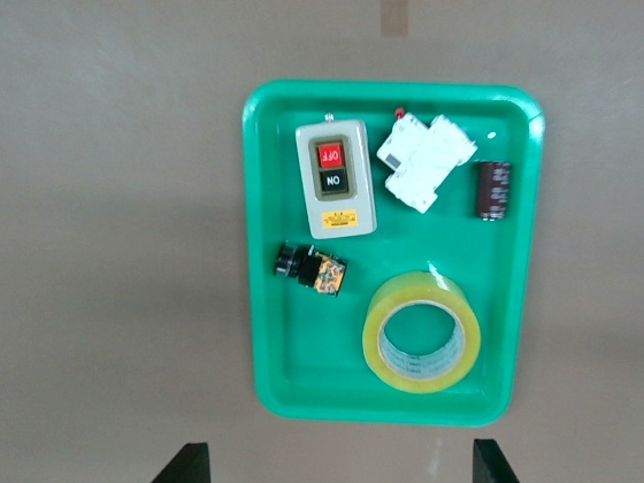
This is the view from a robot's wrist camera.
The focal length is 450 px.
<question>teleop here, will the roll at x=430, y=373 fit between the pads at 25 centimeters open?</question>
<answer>Yes</answer>
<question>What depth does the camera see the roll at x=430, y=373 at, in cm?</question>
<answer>43.6</answer>
